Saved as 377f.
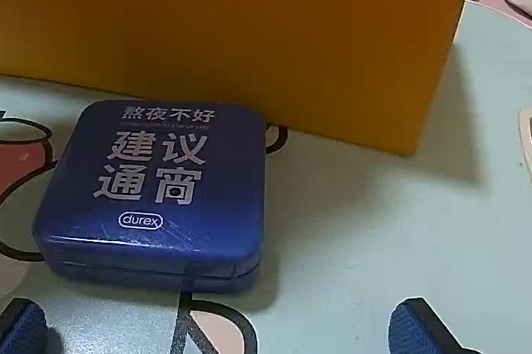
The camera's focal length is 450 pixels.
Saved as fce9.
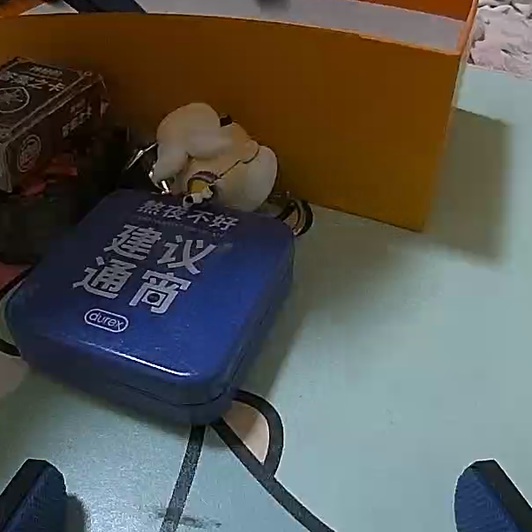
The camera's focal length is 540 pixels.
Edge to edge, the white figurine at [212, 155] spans 39 millimetres.
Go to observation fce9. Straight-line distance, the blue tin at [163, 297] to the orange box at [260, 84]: 78 millimetres.
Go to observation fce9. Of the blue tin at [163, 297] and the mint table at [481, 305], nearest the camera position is the blue tin.
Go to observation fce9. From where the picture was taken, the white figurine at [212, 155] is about 157 millimetres away.
